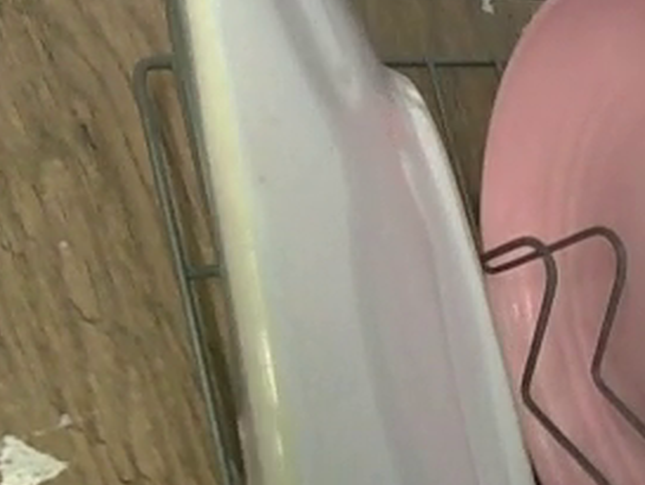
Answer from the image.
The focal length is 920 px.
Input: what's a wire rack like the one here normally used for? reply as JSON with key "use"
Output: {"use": "holding dishes or other items upright, often while they dry"}
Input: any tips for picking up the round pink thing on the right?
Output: Grip it gently by a clear part of its rim and ease it away from the bent wires so it doesn't snag.
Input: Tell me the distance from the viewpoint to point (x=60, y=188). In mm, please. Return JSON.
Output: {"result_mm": 269}
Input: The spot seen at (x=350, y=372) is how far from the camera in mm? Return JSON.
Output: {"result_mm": 86}
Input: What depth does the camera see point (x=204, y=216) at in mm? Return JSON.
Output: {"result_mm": 284}
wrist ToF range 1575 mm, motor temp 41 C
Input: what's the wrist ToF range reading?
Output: The wrist ToF range reads 1575 mm.
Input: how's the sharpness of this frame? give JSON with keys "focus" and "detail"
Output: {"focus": "soft", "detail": "low, fine texture looks smeared"}
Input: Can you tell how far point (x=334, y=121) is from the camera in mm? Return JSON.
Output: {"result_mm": 92}
